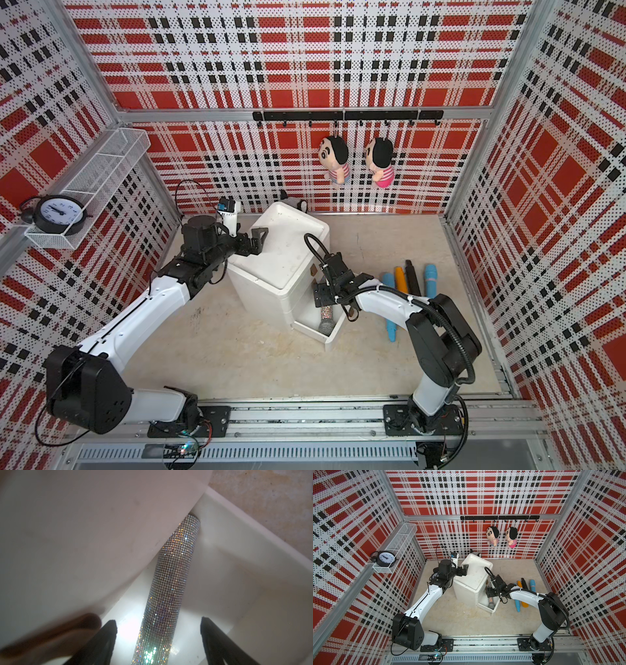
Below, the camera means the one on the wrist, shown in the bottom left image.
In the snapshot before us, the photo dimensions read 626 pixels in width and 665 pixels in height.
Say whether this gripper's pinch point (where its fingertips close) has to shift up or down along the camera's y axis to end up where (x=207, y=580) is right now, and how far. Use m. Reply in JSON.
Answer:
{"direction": "up", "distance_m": 0.032}

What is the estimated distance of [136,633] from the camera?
16.0cm

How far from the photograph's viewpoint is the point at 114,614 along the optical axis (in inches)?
6.57

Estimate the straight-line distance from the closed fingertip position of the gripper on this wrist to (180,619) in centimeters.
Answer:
7.0

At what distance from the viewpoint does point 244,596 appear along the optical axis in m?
0.14

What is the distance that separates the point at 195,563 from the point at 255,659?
5.15 inches

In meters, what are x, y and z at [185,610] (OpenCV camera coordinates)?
(0.040, 0.058, 0.154)

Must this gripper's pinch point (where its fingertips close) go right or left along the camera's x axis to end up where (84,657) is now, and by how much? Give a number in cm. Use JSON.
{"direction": "left", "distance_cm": 3.9}

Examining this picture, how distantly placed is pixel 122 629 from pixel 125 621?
0.042ft

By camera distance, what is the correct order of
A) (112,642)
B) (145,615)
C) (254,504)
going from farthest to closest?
(254,504) > (145,615) > (112,642)

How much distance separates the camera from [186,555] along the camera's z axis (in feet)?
0.42

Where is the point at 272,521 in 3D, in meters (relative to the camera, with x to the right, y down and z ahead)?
(0.151, -0.055, 0.143)

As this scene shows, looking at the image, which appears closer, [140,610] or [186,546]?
[186,546]

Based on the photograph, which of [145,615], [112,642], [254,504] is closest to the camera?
[112,642]

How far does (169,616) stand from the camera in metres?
0.12

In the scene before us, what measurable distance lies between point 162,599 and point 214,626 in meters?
0.05

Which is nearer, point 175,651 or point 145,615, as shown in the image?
point 145,615

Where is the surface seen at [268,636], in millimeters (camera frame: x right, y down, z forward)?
(137, 81, 134)

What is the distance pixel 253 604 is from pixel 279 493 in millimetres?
142

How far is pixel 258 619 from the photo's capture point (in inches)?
5.42

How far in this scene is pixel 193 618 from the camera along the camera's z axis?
15.1cm

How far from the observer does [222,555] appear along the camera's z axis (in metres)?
0.15

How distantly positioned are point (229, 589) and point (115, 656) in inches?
7.28

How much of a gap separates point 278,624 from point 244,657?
5.08 inches

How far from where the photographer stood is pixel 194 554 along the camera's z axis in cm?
15.8

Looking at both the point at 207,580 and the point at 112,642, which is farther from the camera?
the point at 207,580

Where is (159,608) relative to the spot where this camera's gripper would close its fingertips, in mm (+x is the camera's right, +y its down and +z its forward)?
(2, -7, 25)
